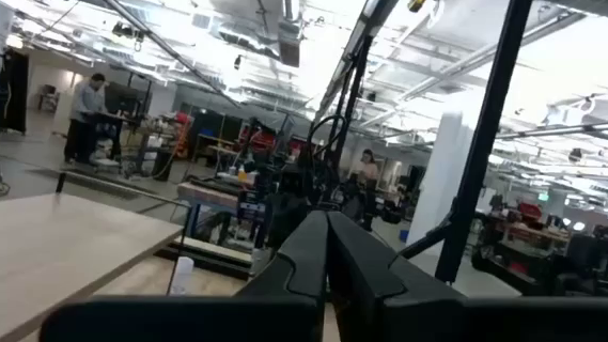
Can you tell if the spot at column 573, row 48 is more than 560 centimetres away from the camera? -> No.
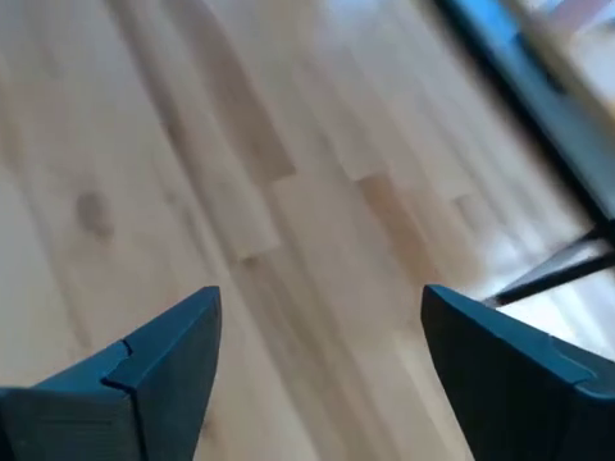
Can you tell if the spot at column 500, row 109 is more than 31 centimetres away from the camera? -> Yes.
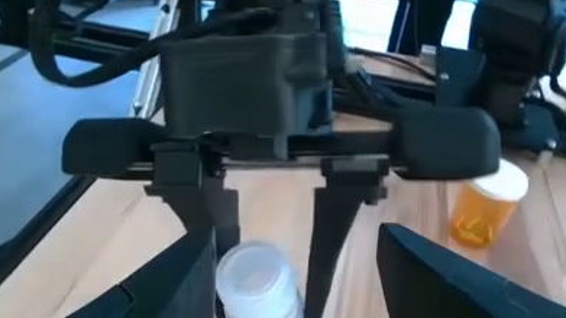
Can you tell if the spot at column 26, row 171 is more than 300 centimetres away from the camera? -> No.
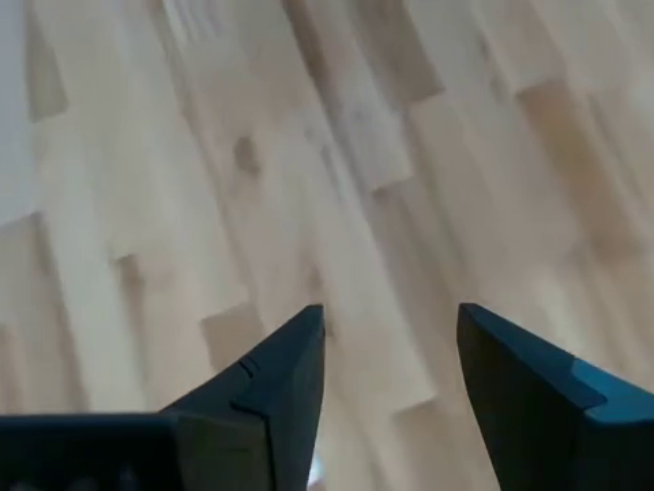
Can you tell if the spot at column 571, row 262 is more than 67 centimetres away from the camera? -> No.
